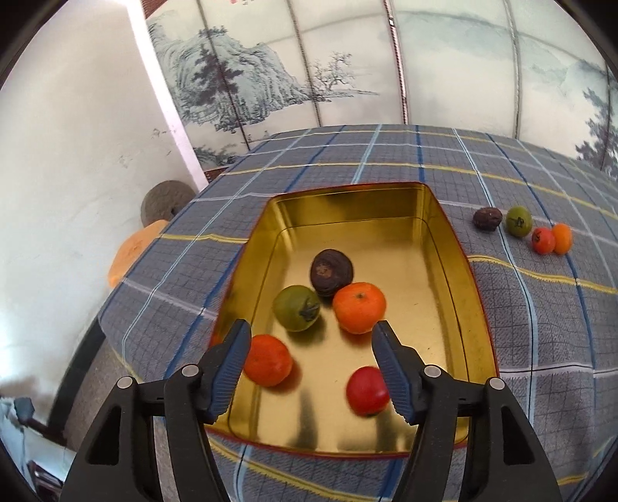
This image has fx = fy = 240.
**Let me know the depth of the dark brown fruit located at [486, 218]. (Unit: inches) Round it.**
8 inches.

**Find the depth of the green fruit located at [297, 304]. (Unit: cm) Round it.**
17 centimeters.

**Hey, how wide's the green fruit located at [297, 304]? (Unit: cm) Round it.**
4 centimeters.

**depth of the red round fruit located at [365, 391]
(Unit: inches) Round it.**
5 inches.

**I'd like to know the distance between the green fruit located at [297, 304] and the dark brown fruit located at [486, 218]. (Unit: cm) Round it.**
22 centimeters.

